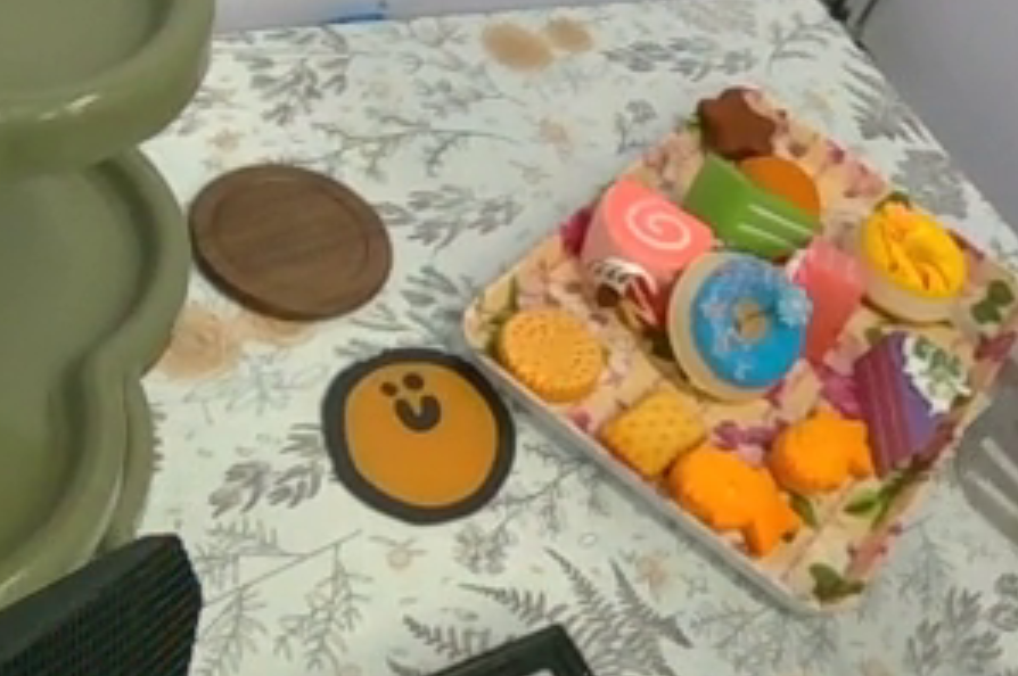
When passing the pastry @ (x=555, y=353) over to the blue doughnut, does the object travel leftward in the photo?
no
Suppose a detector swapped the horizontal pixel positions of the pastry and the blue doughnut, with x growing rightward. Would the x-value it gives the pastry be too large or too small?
too large
